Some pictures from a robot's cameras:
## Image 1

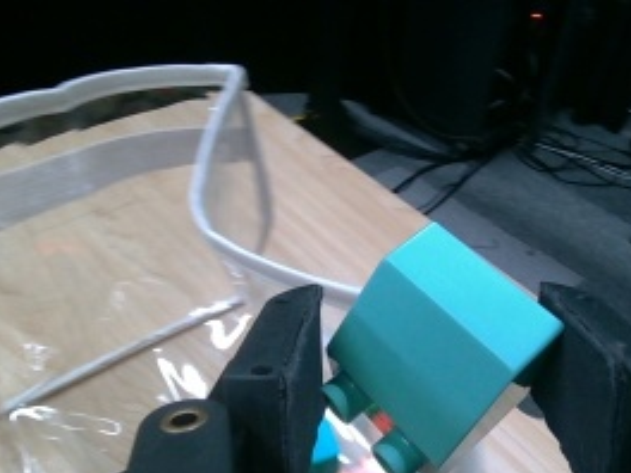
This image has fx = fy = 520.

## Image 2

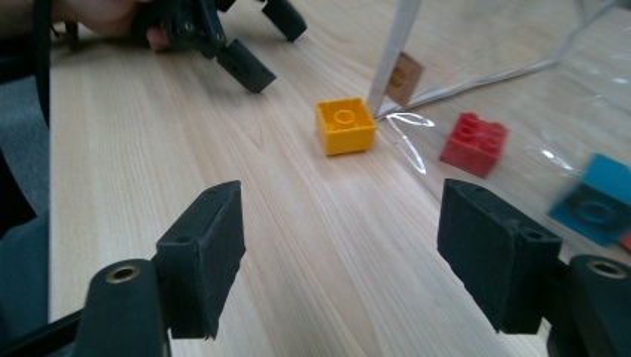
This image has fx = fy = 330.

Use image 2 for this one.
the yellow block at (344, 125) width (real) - 36 mm
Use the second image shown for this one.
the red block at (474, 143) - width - 32 mm
